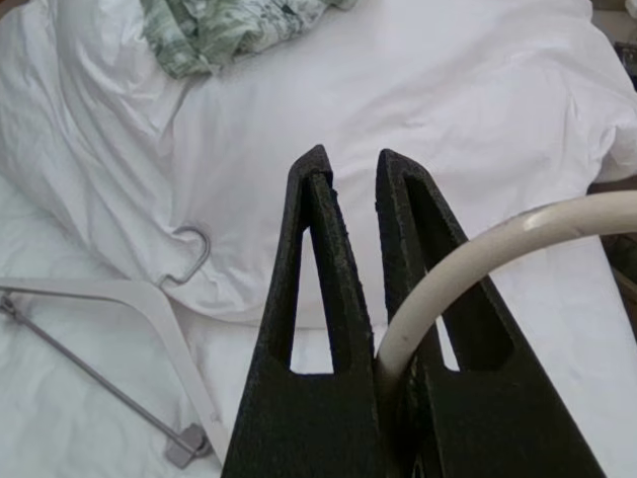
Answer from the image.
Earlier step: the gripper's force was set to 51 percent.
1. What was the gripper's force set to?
It was set to 51 percent.
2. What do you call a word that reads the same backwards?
A palindrome
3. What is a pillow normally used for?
Resting the head while sleeping
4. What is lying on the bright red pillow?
The pillow is white, not red, and a crumpled green patterned cloth lies on it.
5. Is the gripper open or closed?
Mostly closed, with a narrow gap
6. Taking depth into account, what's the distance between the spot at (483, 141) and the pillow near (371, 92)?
17.3 cm
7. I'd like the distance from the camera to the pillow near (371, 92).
85.3 cm
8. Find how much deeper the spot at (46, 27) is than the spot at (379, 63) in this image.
16.2 cm
